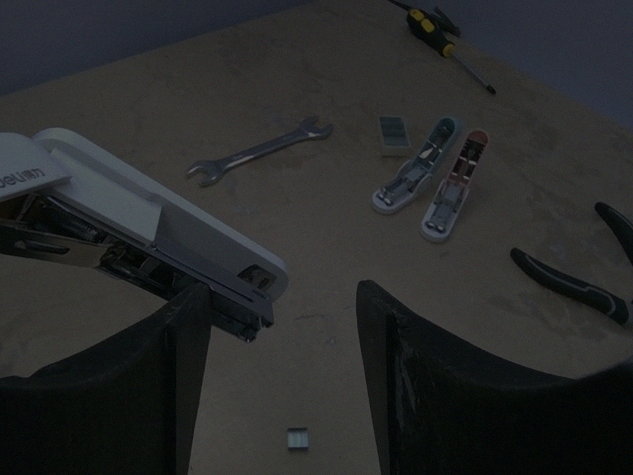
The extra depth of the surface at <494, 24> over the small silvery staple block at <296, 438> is 351 mm.
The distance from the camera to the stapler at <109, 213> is 117 mm.
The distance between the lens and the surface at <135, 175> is 129 mm.
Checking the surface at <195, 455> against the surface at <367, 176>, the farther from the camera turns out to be the surface at <367, 176>.
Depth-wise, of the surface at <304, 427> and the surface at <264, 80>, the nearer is the surface at <304, 427>.
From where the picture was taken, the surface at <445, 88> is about 567 mm away.
